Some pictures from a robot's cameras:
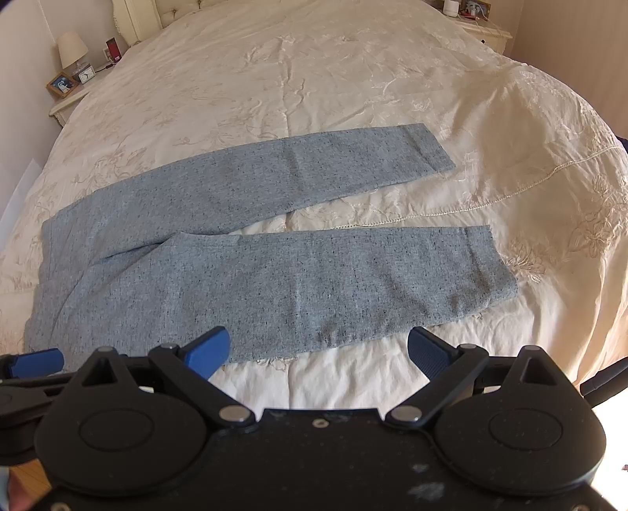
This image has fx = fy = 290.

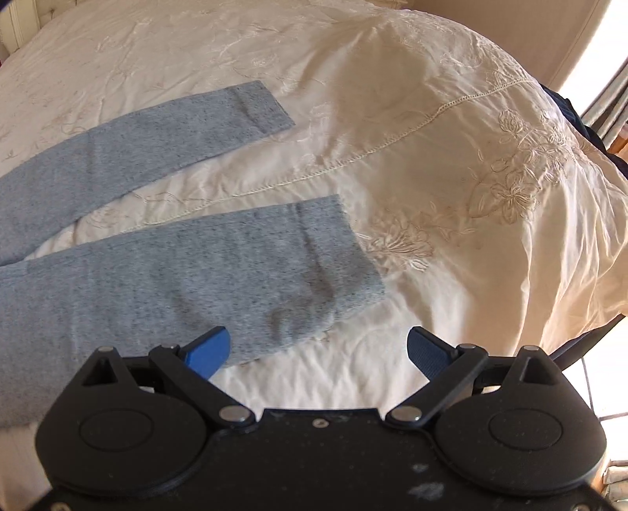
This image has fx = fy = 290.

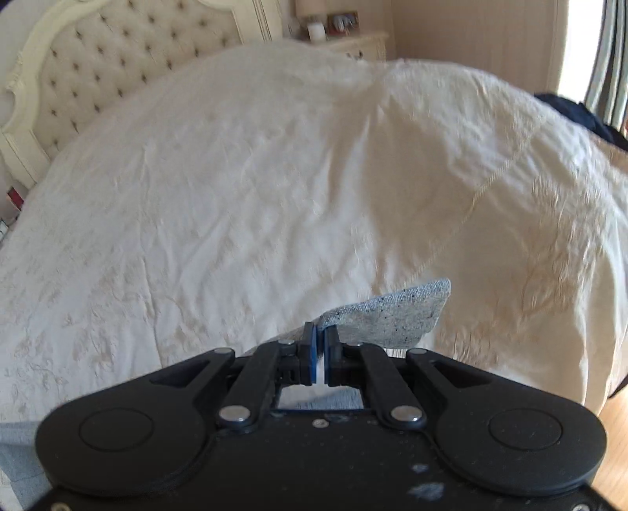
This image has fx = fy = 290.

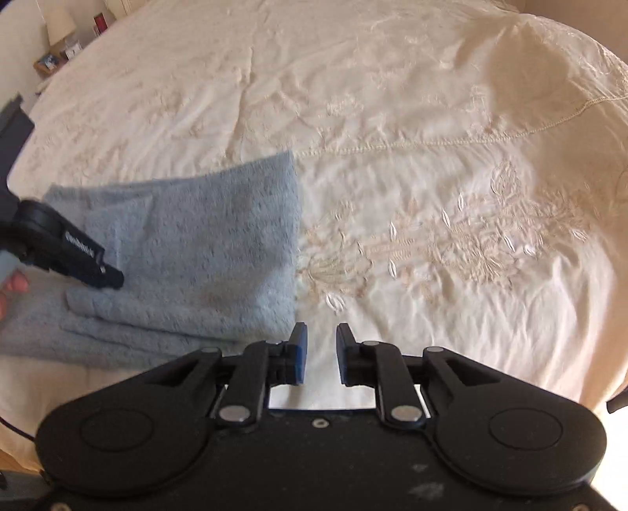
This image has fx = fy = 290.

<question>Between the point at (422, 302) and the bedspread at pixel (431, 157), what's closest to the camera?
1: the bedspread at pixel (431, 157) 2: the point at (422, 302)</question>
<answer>2</answer>
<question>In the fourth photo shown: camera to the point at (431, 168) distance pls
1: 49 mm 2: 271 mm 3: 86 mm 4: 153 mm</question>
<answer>2</answer>
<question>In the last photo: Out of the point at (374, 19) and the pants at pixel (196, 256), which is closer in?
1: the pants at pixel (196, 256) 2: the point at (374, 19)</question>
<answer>1</answer>
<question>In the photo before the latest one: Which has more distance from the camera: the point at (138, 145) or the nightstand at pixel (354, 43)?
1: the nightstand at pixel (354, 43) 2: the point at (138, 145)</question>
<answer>1</answer>
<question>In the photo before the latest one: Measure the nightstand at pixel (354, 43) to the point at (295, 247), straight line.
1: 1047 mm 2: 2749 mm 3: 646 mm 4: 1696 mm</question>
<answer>4</answer>
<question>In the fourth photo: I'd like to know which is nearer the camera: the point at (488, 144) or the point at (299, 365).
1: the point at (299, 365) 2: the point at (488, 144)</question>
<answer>1</answer>
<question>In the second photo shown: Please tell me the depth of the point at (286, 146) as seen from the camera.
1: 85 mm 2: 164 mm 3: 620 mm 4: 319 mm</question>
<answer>4</answer>
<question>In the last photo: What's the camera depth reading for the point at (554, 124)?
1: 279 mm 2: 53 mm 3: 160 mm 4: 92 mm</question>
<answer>1</answer>
